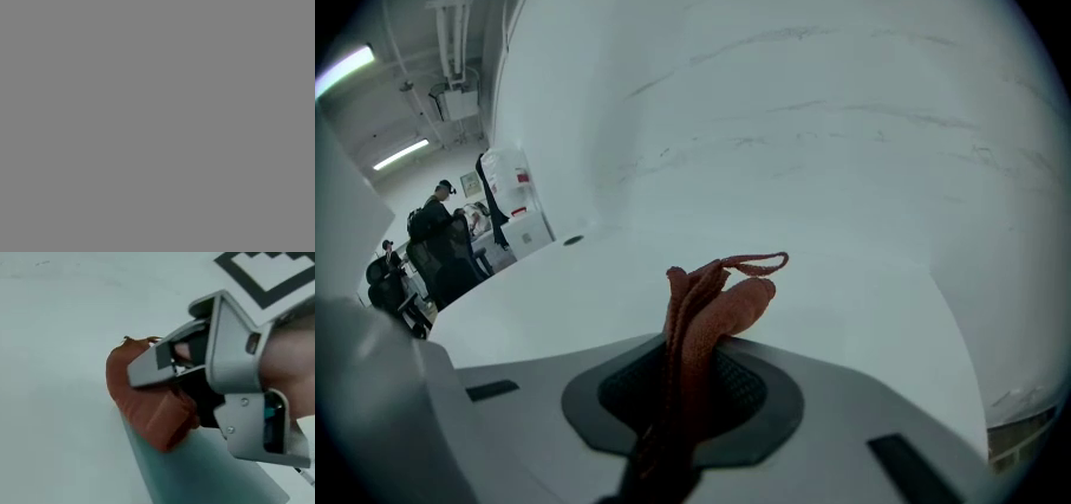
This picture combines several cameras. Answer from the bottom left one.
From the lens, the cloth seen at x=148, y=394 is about 162 mm away.
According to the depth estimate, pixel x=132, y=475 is 127 mm from the camera.
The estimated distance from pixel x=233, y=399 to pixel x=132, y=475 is 106 mm.
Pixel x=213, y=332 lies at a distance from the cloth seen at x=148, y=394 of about 84 mm.
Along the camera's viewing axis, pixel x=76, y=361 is 326 mm out.
